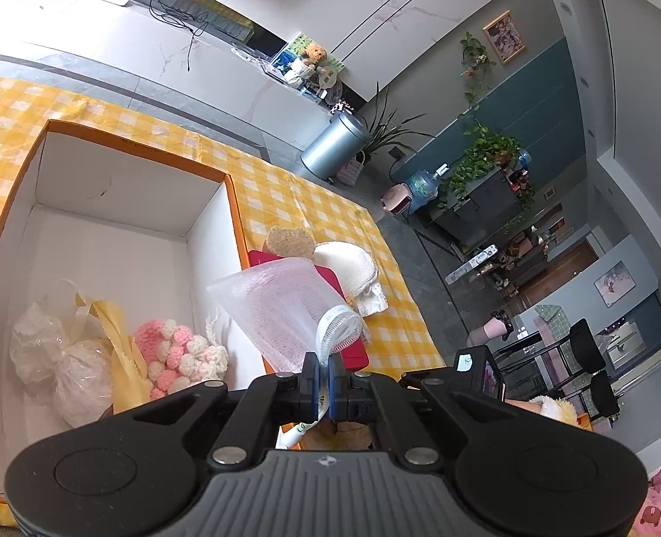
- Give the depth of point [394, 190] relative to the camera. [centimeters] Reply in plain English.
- The range from the camera to point [394, 190] is 240.8 cm.
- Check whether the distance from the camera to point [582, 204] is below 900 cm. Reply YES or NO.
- YES
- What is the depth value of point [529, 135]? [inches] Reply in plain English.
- Along the camera's viewing axis, point [529, 135] is 101.8 in out.
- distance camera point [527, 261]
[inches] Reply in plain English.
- Point [527, 261] appears at a camera distance of 177.7 in.
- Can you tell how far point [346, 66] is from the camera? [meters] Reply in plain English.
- In this image, the depth of point [346, 66] is roughly 1.748 m.
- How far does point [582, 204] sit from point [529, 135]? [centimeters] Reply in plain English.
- A string stretched from point [529, 135] to point [582, 204] would measure 236.3 cm.
